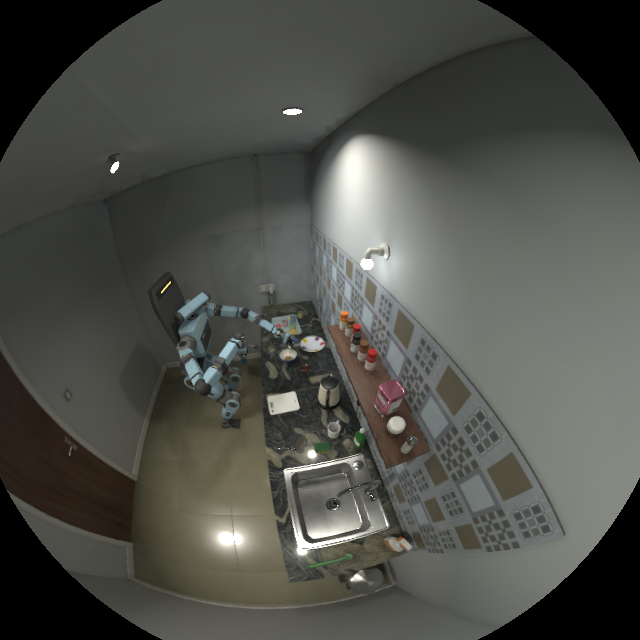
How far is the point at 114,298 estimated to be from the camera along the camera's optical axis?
1.701m

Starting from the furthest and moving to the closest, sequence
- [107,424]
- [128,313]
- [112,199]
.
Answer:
[128,313]
[112,199]
[107,424]

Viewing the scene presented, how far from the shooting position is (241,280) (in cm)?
239.3

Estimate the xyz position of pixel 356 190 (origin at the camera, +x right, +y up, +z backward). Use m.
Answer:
(0.184, 0.652, -0.938)

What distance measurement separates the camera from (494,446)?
1.066ft

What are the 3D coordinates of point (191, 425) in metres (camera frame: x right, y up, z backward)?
(-1.556, -1.278, -2.063)

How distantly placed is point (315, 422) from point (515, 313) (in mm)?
1349

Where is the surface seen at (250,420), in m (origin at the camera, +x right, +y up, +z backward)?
(-0.806, -1.166, -2.220)

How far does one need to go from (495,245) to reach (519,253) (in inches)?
2.46

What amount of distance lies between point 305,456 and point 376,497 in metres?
0.513

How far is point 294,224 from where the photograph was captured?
218.3 cm

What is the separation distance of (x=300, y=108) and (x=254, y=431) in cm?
273.6

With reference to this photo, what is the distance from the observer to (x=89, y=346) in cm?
122.2

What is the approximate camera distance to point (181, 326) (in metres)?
1.386

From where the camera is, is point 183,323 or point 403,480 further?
point 183,323

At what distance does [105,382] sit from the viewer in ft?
4.509

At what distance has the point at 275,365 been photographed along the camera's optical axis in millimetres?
1817

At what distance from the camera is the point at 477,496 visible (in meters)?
0.333

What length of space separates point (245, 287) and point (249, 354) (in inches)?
42.22

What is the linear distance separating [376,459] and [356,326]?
842 mm

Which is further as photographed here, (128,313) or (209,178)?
(128,313)

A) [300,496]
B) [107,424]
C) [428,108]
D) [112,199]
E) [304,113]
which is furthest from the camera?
[112,199]

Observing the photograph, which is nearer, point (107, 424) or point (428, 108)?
point (428, 108)
